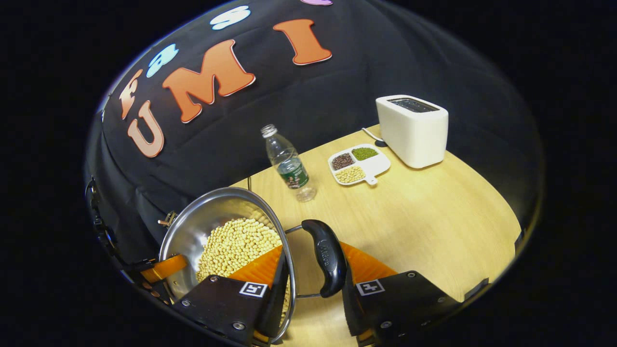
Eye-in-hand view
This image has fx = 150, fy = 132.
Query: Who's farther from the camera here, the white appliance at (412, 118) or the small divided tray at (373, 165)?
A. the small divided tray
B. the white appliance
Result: A
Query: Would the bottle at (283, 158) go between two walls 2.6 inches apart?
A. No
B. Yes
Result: B
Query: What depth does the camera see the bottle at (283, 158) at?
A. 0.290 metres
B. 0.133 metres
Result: A
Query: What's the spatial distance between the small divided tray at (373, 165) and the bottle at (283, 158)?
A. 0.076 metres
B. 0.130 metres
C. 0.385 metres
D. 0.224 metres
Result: D
